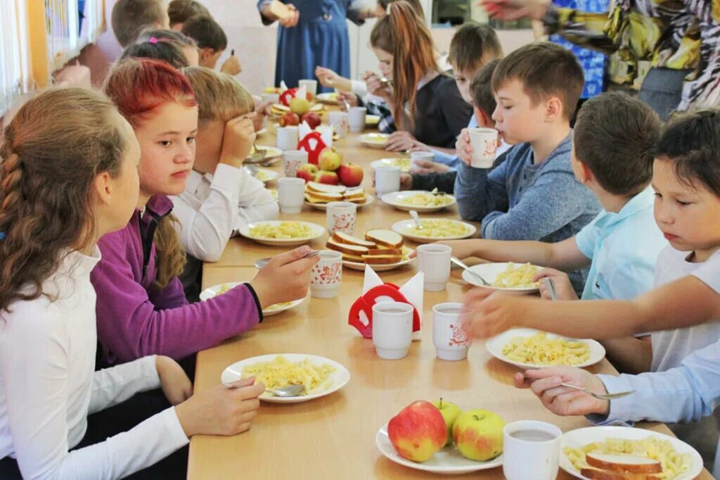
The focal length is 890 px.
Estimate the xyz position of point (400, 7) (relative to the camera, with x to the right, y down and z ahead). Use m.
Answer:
(0.19, -1.09, 4.17)

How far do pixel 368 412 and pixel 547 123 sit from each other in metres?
1.41

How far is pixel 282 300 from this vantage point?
1.79m

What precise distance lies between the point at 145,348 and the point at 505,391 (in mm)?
702

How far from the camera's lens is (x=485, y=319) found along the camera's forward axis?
4.71 feet

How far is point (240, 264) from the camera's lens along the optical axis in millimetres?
2207

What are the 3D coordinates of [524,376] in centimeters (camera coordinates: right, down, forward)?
(26, 21, 140)

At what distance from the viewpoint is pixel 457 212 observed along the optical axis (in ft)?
9.29

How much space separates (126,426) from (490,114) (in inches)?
69.1

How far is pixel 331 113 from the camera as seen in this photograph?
4160mm

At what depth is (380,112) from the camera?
477cm

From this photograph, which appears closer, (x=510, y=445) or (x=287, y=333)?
(x=510, y=445)

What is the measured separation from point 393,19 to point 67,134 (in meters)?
2.91

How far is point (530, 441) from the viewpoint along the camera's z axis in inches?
43.8

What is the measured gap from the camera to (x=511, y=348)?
64.1 inches

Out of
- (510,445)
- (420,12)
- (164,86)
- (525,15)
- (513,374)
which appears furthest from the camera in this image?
(420,12)

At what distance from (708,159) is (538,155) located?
1.02 metres

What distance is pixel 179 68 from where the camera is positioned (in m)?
2.63

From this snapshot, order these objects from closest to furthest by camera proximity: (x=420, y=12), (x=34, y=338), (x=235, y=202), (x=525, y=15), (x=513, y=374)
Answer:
(x=34, y=338) → (x=513, y=374) → (x=235, y=202) → (x=525, y=15) → (x=420, y=12)

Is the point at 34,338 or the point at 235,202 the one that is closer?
the point at 34,338

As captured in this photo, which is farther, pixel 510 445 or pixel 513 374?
pixel 513 374

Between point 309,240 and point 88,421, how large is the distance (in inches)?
32.4

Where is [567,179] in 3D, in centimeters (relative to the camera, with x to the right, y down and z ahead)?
(56, -16, 238)
